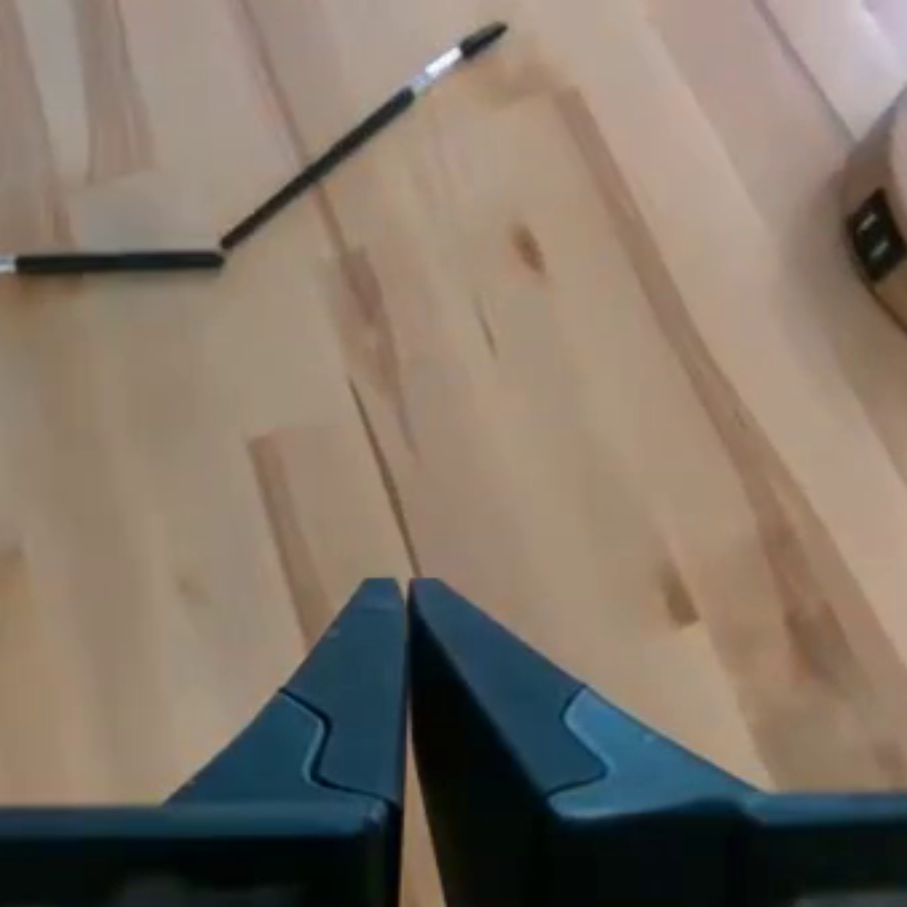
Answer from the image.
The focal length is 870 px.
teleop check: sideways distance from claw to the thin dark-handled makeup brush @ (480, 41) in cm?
5.2 to the right
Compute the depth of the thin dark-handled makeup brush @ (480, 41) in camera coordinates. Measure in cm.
37.3
